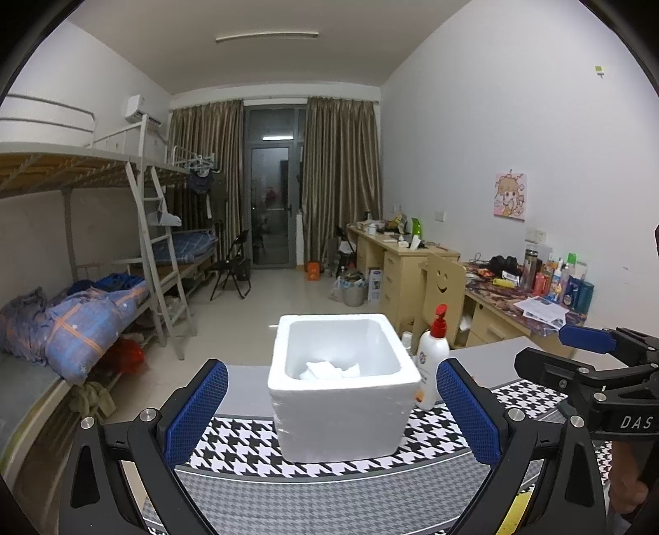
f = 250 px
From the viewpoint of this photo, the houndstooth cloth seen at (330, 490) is 0.26 m away.
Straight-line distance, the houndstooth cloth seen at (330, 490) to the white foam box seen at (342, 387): 0.17 m.
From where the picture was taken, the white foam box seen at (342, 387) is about 0.25 m away.
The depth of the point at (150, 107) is 2.15 m.
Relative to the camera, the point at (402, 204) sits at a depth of 2.97 m.
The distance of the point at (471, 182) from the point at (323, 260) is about 2.48 m.
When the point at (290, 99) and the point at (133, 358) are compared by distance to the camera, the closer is the point at (133, 358).
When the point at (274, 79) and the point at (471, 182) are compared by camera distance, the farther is the point at (274, 79).
